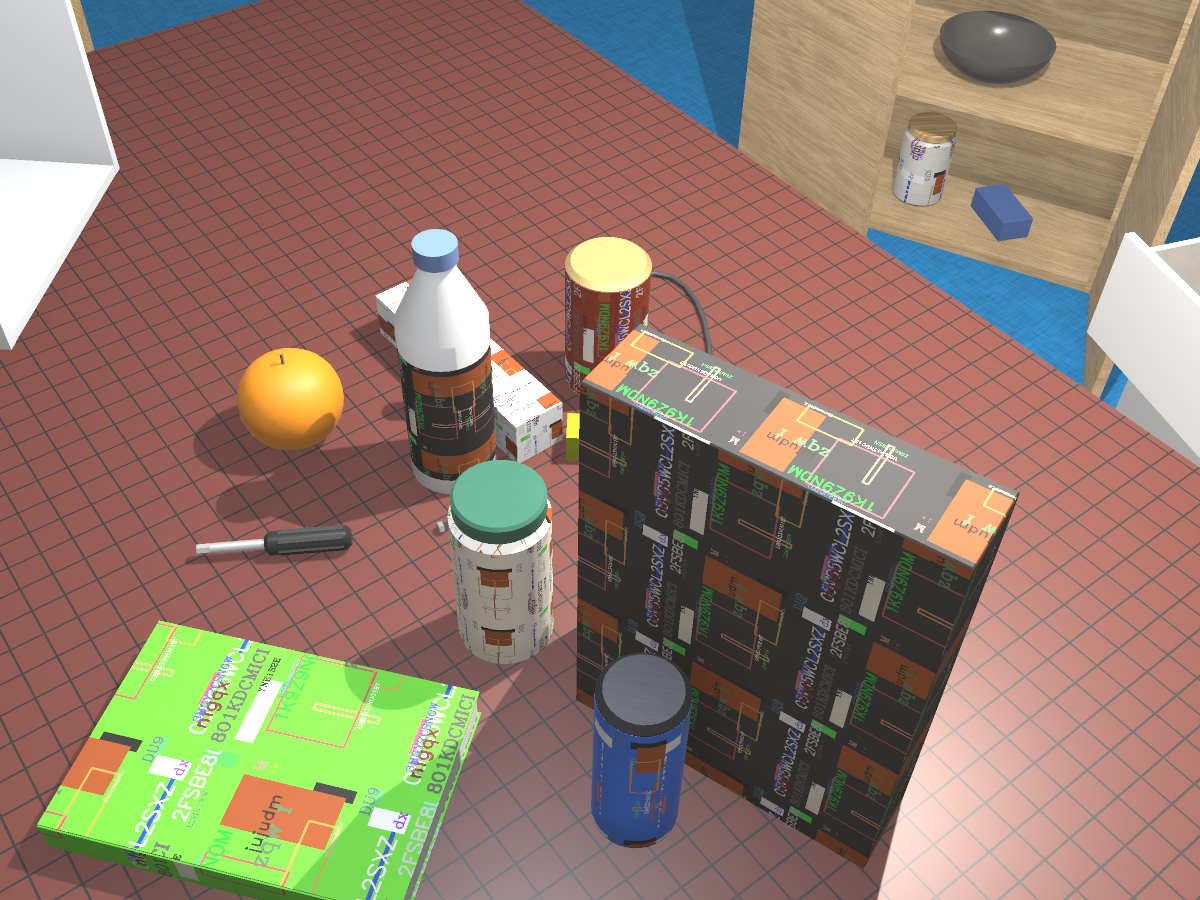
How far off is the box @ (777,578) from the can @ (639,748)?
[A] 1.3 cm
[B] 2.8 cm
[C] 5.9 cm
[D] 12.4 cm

D

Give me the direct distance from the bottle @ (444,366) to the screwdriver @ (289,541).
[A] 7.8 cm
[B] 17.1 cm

B

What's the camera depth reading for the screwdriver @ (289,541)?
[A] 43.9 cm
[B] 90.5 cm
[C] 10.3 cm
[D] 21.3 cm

B

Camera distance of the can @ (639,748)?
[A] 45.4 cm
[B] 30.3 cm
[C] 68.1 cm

C

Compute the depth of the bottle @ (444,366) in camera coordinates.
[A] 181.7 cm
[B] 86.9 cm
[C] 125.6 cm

B

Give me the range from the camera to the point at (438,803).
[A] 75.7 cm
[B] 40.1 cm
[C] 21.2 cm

A

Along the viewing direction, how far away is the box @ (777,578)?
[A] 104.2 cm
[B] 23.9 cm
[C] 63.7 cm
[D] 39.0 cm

C

